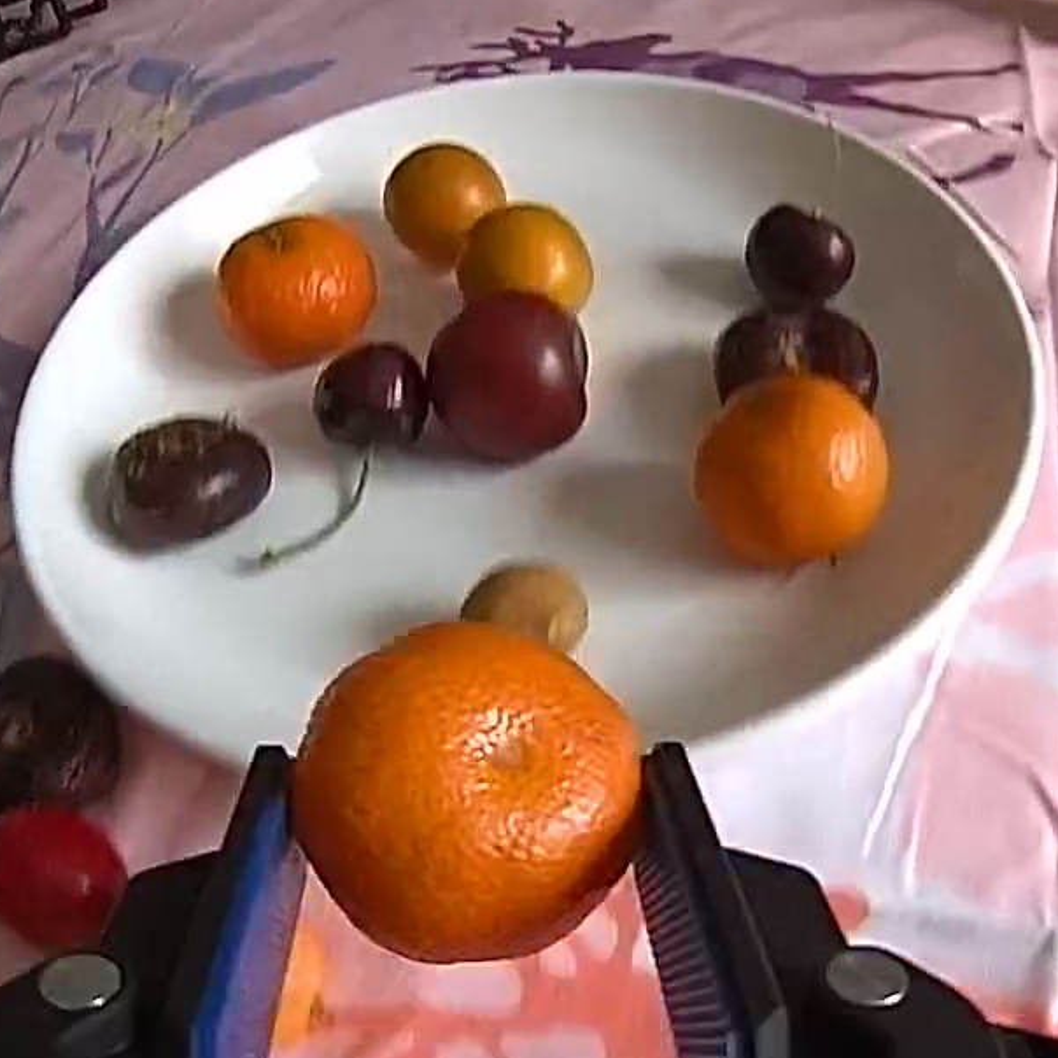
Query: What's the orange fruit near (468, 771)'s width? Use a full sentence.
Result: The orange fruit near (468, 771) is approximately 35 millimeters in width.
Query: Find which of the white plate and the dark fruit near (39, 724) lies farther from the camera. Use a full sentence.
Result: Between the white plate and the dark fruit near (39, 724), the one lying at greater depth is the white plate.
